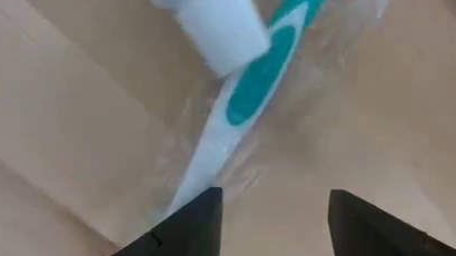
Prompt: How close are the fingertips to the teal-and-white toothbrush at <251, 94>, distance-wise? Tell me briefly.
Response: Right now, the teal-and-white toothbrush at <251, 94> is 3.4 cm from the gripper tips.

